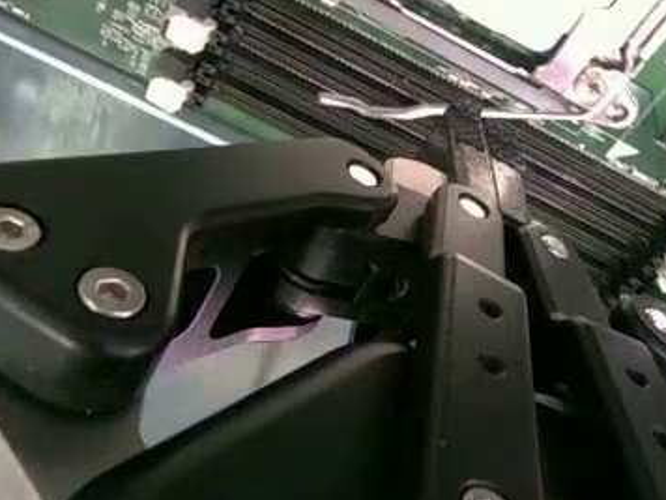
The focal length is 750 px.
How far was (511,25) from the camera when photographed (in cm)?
16.9

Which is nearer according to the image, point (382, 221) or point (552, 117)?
point (382, 221)

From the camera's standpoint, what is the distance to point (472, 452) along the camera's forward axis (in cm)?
6.8

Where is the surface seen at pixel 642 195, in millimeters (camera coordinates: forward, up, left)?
(202, 15, -87)

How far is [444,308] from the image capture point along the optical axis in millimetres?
87

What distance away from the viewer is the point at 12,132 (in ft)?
0.621

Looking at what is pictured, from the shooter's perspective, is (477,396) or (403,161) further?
(403,161)

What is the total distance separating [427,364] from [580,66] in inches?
4.73

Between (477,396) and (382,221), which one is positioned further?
(382,221)

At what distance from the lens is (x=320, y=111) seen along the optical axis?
20.6 centimetres

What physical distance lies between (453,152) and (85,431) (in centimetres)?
8.7

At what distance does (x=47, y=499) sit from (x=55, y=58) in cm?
16.8

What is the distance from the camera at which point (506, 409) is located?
0.075 meters

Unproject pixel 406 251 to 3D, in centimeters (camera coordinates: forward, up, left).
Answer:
(11.2, 0.0, -1.1)

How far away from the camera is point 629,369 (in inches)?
3.58

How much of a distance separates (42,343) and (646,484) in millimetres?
59

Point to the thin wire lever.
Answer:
(408, 113)

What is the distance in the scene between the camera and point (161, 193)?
8.9 cm
